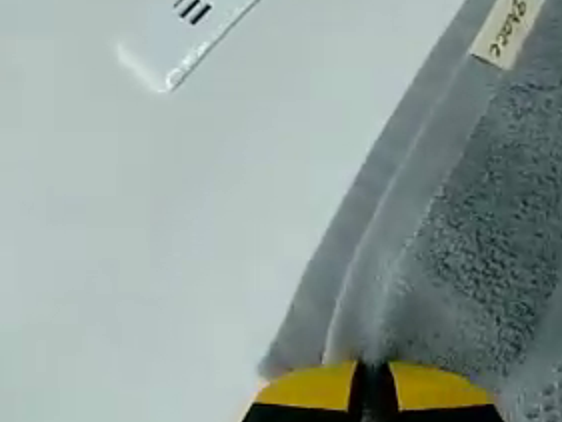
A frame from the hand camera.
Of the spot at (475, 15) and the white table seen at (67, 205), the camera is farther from the white table seen at (67, 205).
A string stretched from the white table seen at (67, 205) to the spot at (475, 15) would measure 20.2 centimetres.
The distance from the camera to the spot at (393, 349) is 11.5 centimetres.
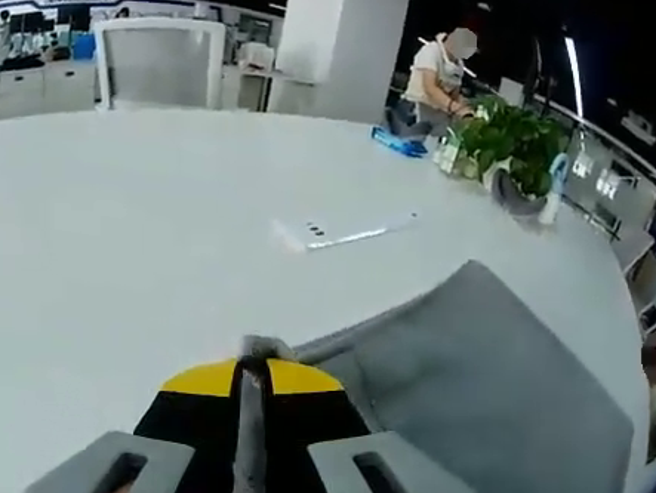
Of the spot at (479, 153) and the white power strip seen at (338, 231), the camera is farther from the spot at (479, 153).
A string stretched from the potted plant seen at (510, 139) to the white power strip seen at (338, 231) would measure 63.7 centimetres.
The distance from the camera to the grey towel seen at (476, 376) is 23.2 centimetres.
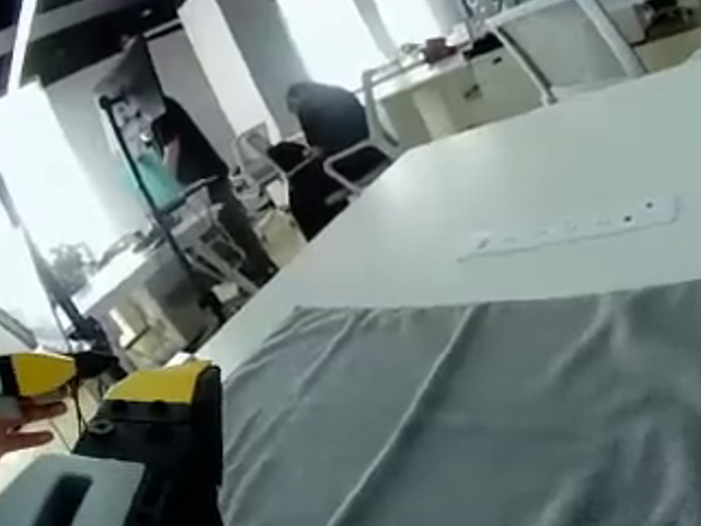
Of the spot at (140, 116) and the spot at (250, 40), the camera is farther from the spot at (250, 40).
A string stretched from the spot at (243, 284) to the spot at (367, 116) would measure 116.5 centimetres.
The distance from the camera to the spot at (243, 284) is 253.2 centimetres.
